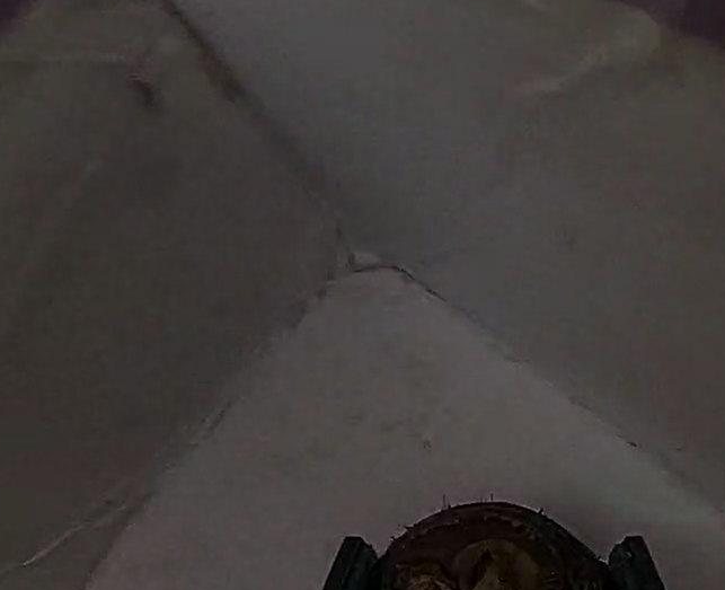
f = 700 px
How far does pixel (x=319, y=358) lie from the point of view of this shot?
Approx. 16.6 centimeters

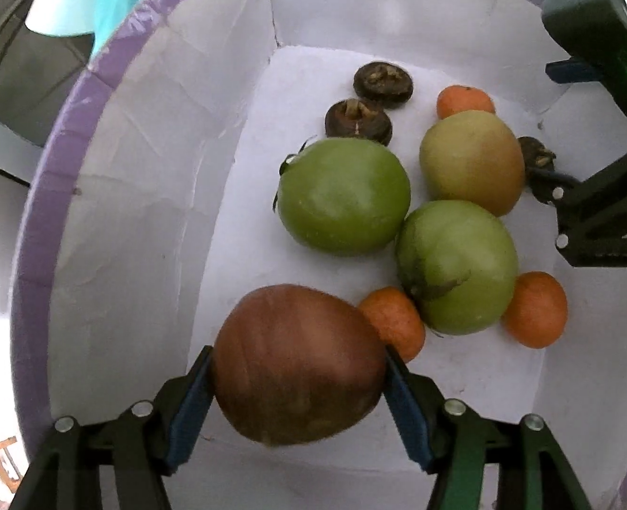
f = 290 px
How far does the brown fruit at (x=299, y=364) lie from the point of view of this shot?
Approx. 8.4 centimeters

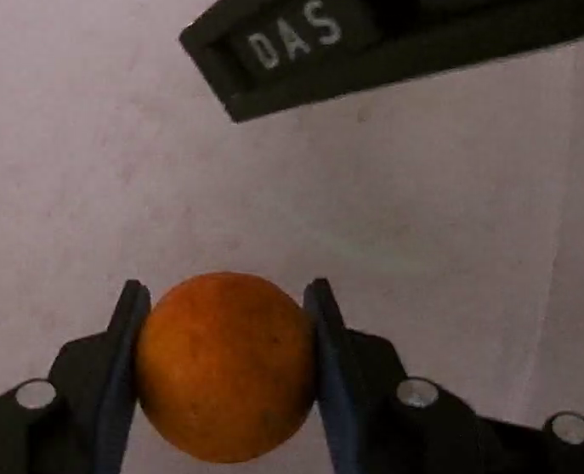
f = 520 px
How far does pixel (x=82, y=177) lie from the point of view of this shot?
Approx. 16.2 centimeters

